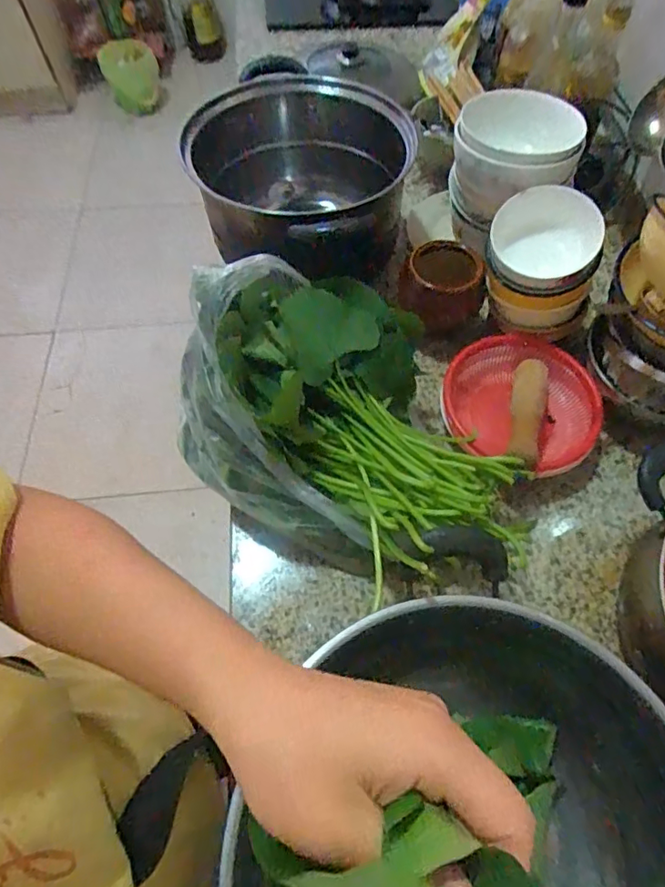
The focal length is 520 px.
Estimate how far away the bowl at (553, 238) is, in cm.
57.3
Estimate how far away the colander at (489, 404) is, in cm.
60.3
